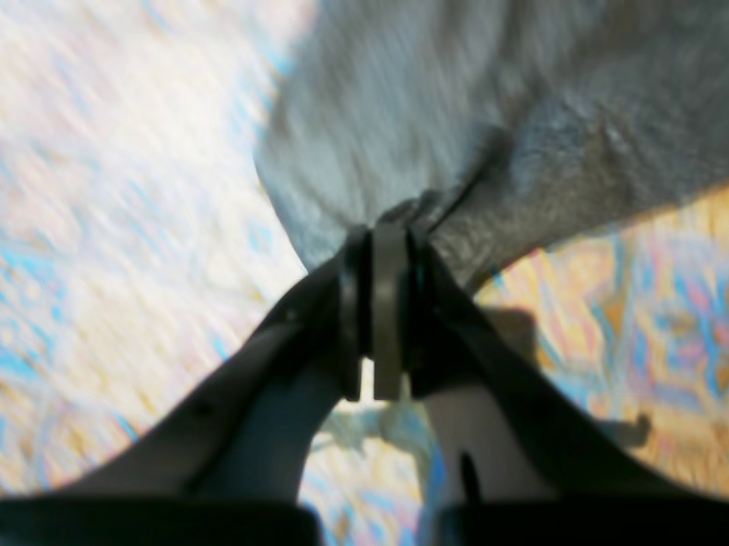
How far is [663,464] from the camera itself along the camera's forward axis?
203 mm

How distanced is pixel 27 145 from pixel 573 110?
40.5 centimetres

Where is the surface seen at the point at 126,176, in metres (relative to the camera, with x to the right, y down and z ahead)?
(-0.174, -0.071, 0.312)

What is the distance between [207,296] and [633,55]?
0.293 meters

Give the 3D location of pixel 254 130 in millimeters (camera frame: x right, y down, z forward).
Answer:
(-74, -96, 284)

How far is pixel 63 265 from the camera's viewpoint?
31.7cm

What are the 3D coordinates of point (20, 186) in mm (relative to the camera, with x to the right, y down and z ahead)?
(-273, -68, 340)

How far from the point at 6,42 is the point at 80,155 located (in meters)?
0.147

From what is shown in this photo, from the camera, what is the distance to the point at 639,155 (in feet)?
0.682

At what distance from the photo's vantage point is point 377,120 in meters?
0.250

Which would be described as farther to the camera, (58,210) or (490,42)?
(58,210)

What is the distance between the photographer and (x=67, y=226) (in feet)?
1.054

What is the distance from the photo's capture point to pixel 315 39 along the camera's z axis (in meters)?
0.275

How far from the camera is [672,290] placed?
0.208m

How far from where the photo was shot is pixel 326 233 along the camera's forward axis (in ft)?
0.834

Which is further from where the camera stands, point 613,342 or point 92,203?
point 92,203

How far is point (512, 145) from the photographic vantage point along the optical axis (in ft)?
0.738

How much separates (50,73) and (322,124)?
254 mm

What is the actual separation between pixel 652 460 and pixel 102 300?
0.361m

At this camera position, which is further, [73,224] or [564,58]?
[73,224]

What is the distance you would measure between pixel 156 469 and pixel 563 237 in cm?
21.8
